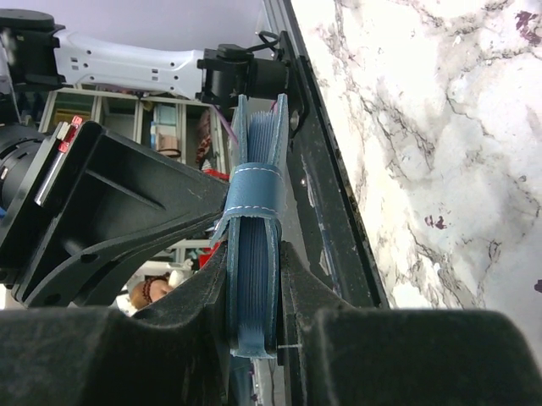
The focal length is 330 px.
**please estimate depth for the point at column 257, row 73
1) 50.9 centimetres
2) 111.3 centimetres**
1

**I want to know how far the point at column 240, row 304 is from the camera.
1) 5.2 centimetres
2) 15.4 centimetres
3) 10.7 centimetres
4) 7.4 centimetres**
3

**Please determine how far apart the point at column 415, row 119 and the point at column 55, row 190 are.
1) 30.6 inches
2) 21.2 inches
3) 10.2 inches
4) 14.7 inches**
3

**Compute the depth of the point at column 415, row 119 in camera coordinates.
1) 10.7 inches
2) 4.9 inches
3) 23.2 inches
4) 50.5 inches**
1

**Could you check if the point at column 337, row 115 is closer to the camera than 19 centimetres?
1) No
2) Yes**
1

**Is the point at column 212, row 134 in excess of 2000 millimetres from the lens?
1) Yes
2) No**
1

